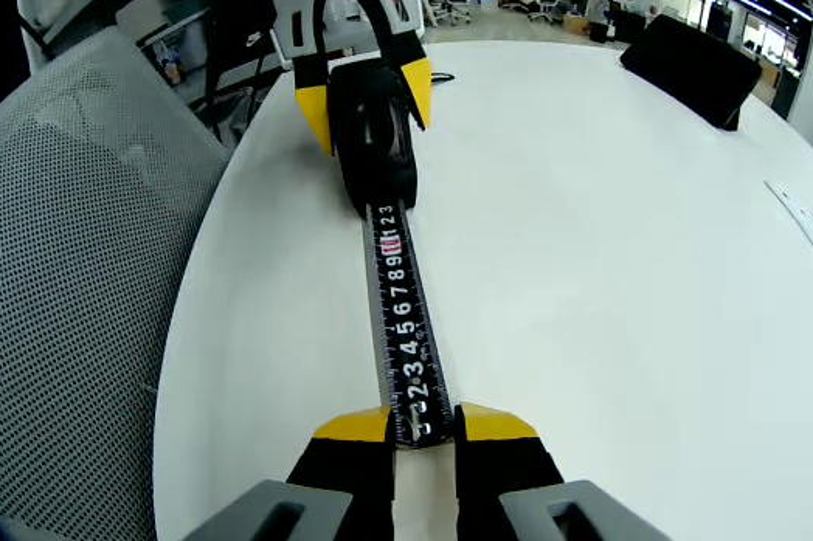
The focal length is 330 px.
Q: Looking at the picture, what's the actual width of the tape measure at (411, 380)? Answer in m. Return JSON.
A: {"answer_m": 0.025}
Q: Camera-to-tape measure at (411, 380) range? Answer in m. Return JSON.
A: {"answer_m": 0.128}
